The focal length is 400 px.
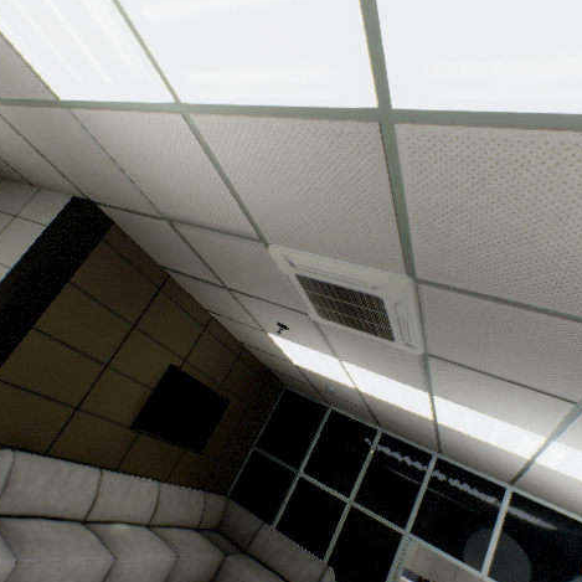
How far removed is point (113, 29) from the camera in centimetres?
166

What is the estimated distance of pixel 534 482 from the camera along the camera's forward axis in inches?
184

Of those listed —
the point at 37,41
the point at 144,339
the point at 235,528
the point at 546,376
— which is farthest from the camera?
the point at 235,528

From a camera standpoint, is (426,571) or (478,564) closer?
(478,564)

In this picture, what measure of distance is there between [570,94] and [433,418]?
13.3 ft

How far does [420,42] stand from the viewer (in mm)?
1113

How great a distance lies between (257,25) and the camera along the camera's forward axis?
52.0 inches

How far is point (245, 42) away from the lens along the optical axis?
1401 millimetres

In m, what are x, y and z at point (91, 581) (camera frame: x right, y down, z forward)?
(-1.84, 2.69, 3.56)

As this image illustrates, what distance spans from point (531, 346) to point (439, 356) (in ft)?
2.63

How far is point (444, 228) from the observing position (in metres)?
1.68

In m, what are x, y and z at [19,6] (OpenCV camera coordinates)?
(-1.19, -1.24, 1.84)

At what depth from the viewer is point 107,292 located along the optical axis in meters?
4.03

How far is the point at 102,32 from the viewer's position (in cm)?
172

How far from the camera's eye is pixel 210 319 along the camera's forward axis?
539 cm

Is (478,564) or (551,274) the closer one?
(551,274)

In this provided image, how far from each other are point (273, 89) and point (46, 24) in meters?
1.16

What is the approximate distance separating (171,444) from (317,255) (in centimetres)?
413

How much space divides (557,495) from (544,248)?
477 centimetres

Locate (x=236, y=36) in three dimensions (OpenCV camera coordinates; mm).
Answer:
(-183, -854, 1398)

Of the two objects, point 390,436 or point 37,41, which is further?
point 390,436

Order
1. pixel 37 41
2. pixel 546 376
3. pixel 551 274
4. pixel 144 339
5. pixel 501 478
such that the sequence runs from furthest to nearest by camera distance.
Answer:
pixel 501 478 → pixel 144 339 → pixel 546 376 → pixel 37 41 → pixel 551 274

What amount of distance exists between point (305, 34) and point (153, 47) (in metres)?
0.72
